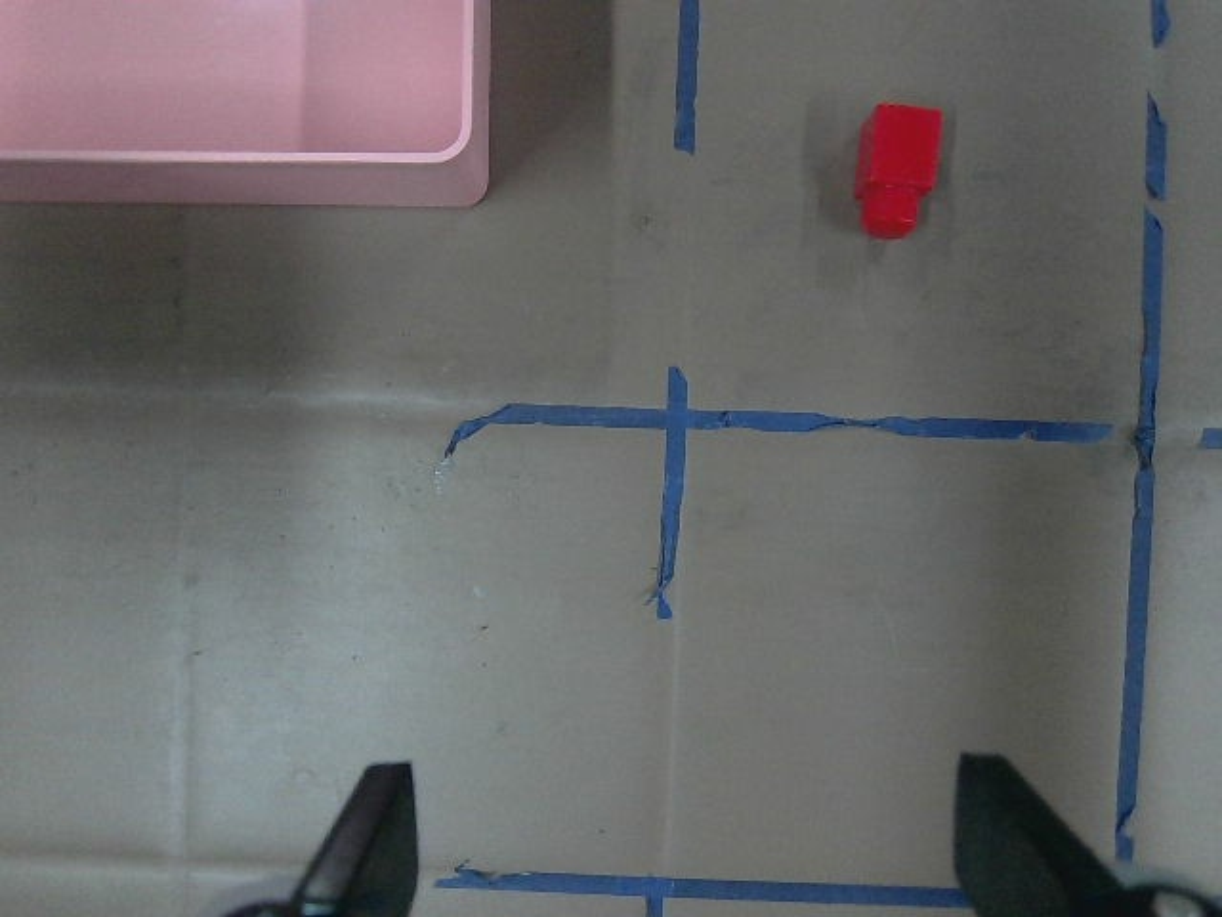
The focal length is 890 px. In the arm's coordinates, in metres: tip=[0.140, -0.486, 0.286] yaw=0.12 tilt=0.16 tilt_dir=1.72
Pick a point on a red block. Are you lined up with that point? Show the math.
Red block: pixel (902, 134)
Going straight down, the gripper lands at: (644, 598)
Offset right in the image ≈ 0.125 m
Offset up in the image ≈ 0.218 m
Image right, in the arm's axes = (cos(yaw), sin(yaw)) = (cos(0.12), sin(0.12)) = (0.993, 0.120)
Image up, in the arm's axes = (-sin(yaw), cos(yaw)) = (-0.120, 0.993)
Move = offset right · image right + offset up · image up = 0.125 · (0.993, 0.120) + 0.218 · (-0.120, 0.993) = (0.098, 0.231) m
Goal = tip + move = (0.140, -0.486) + (0.098, 0.231) = (0.238, -0.255) m
Distance to move = √(0.098² + 0.231²) = 0.251 m
Lined up (within 0.02 m)? 0.251 ≥ 0.02, so no
